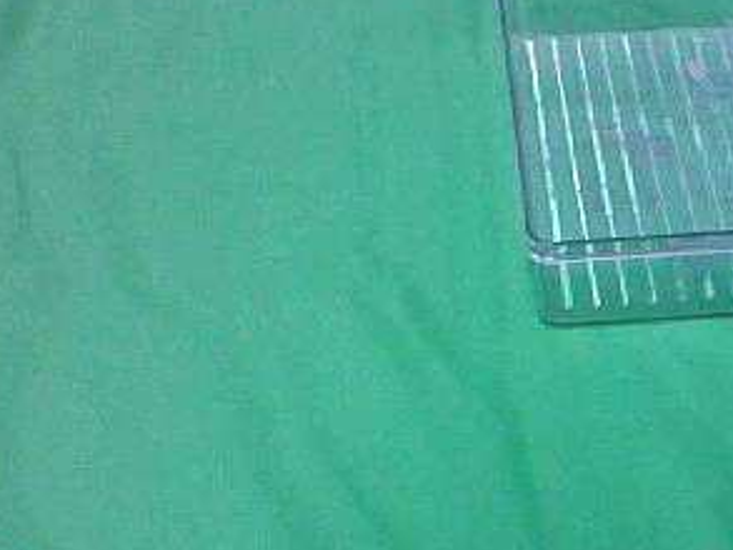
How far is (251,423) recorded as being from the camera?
1.437 ft

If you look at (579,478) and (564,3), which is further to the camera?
(564,3)

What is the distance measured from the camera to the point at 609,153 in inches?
20.15

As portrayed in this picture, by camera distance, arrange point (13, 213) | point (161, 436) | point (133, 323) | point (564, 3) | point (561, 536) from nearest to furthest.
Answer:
point (561, 536)
point (161, 436)
point (133, 323)
point (13, 213)
point (564, 3)

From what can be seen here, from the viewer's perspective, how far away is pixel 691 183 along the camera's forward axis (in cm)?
49.7

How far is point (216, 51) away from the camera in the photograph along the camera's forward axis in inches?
22.67

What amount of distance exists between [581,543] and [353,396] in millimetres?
99

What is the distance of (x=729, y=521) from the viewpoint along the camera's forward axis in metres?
0.394

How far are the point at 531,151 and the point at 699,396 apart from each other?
0.138m

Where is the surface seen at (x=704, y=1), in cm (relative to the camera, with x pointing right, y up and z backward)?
(15.4, 12.6, -55.7)

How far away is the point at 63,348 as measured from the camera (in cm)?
46.8

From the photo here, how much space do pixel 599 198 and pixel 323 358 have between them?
0.133m

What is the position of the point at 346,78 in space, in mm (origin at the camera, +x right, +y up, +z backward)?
(-8, 87, -558)

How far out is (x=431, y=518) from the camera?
406 millimetres

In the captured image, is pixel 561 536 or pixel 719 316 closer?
pixel 561 536

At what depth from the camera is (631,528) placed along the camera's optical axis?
0.396 metres

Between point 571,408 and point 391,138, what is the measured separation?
158 millimetres

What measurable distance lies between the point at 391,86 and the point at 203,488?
212 millimetres

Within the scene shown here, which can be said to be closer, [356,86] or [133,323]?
[133,323]

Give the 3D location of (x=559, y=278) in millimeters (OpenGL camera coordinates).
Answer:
(70, -1, -446)

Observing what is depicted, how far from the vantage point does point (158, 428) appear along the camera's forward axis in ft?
1.446

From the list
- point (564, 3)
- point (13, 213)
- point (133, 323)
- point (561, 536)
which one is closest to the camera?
point (561, 536)

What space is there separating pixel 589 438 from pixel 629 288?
6.1cm
